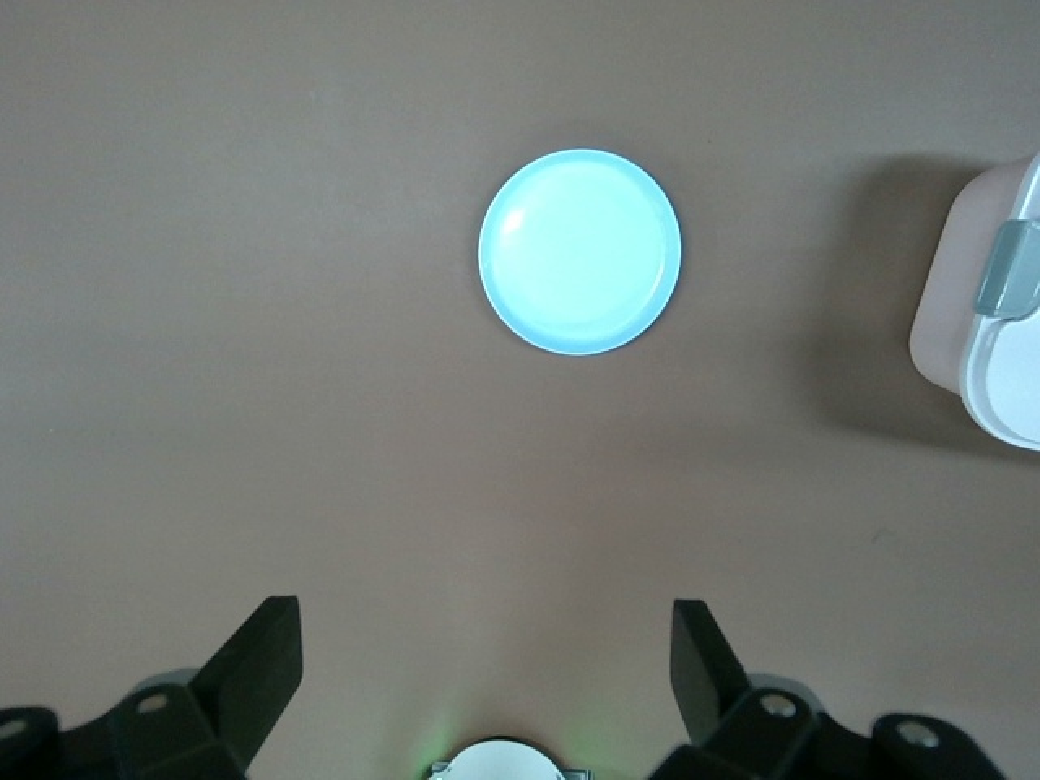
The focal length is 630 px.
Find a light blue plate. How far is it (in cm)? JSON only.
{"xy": [579, 251], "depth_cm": 59.0}
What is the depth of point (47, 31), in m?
0.592
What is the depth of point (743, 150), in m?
0.565
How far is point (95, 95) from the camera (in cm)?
60.2
